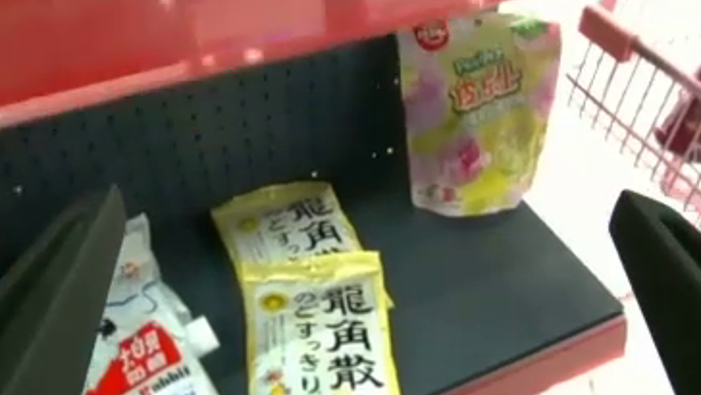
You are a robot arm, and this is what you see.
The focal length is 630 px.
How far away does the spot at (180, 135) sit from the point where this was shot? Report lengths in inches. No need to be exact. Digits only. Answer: 24
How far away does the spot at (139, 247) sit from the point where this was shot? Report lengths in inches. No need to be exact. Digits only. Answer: 22
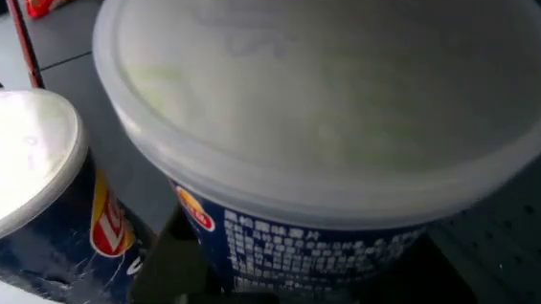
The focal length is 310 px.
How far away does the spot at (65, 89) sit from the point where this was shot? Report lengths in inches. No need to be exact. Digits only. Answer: 17
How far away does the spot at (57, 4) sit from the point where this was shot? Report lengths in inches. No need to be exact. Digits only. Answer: 23
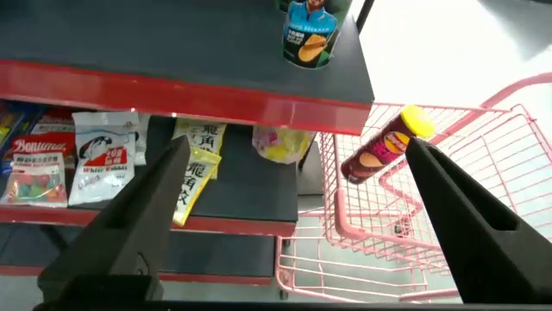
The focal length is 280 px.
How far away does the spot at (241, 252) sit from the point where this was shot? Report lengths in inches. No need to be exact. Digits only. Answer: 39
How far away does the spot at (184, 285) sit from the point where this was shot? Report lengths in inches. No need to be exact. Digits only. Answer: 39
